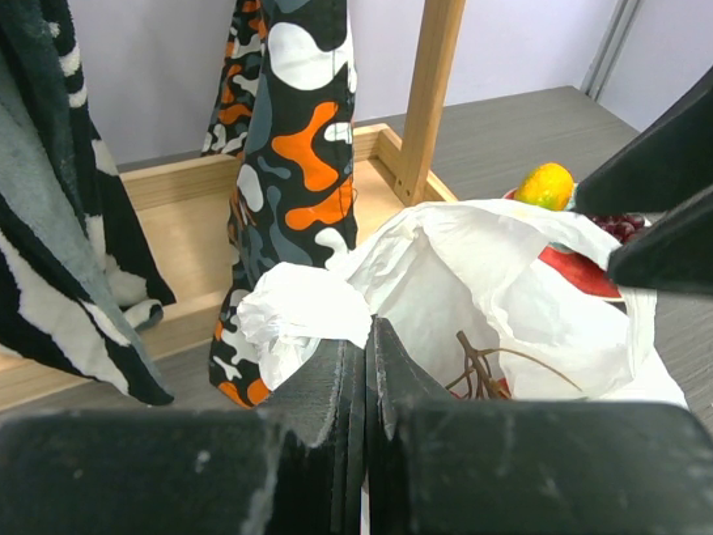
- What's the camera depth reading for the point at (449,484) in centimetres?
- 3.1 centimetres.
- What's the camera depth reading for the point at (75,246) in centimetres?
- 27.9 centimetres.
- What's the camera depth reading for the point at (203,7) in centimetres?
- 61.8 centimetres.
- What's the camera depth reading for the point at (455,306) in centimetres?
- 39.1 centimetres.
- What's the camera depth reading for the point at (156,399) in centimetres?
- 41.4 centimetres.
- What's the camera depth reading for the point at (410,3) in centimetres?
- 72.2 centimetres.
